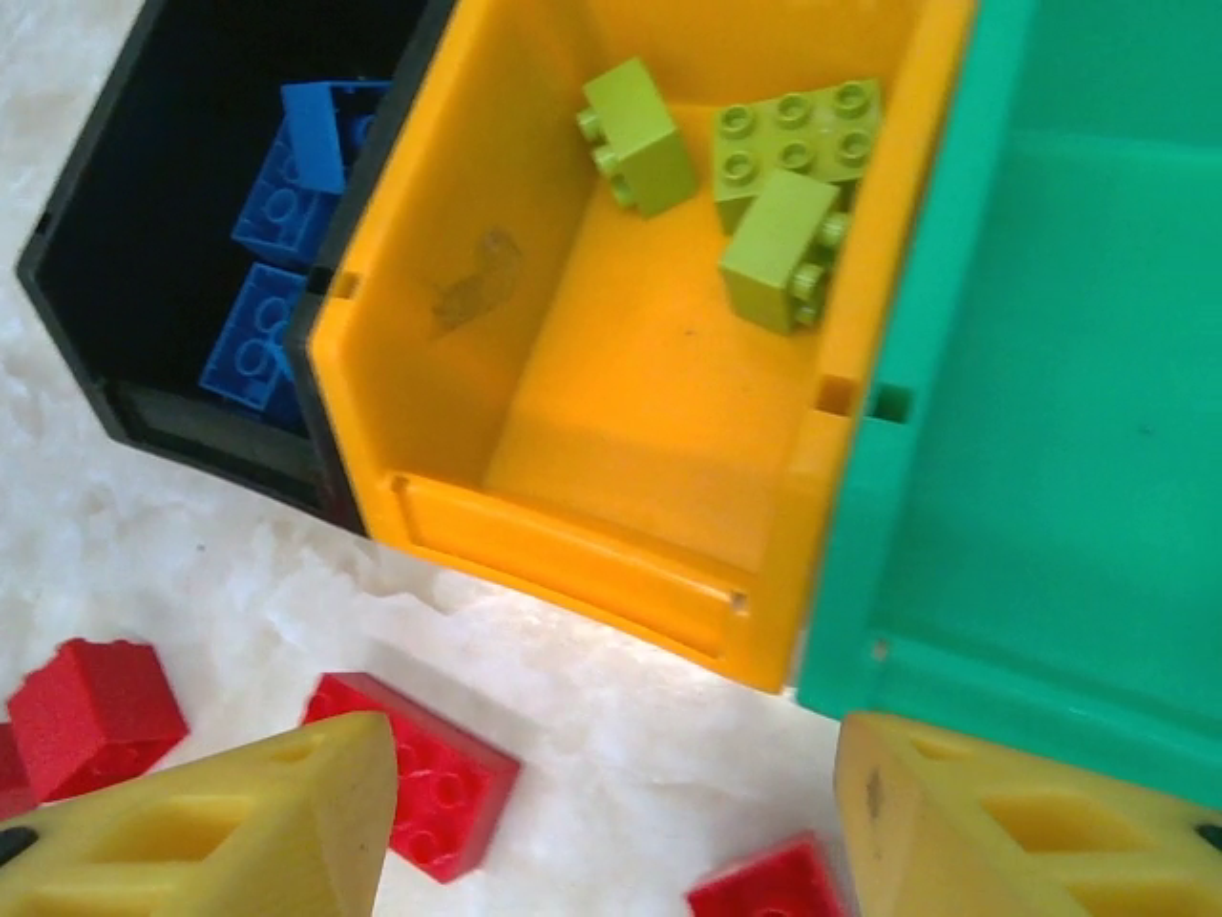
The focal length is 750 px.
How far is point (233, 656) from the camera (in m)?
0.258
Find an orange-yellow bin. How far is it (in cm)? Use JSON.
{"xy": [575, 537], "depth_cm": 17.9}
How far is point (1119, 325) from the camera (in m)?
0.191
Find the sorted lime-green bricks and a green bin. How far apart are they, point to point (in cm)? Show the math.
Sorted lime-green bricks: at (783, 191), depth ≈ 19.6 cm
Green bin: at (1032, 383), depth ≈ 19.4 cm
Difference across the image ≈ 8.1 cm
Depth difference = 19.6 − 19.4 = 0.2 cm
Total distance = √(difference across the image² + depth difference²) = √(8.1² + 0.2²) = 8.1 cm
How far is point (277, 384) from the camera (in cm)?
24.9
